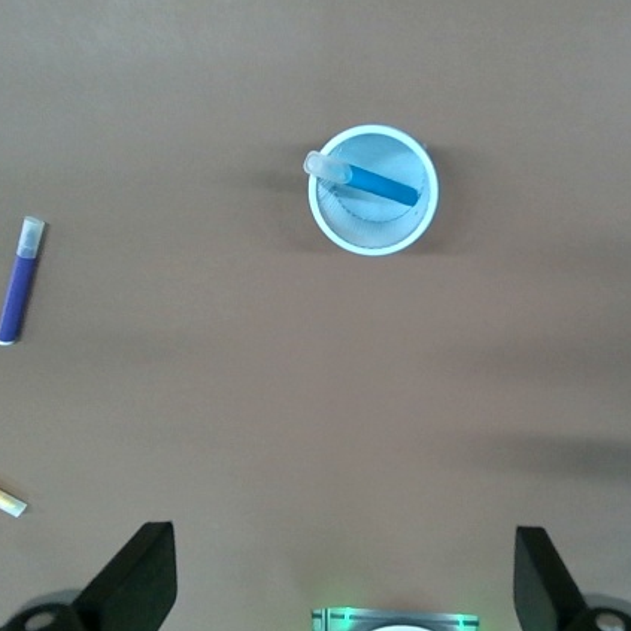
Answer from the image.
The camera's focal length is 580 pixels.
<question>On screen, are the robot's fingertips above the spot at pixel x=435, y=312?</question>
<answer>no</answer>
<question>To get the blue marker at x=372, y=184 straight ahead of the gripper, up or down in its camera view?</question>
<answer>up</answer>
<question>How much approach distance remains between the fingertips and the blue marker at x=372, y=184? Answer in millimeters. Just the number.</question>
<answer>280</answer>
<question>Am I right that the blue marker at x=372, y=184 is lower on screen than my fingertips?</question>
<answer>no</answer>
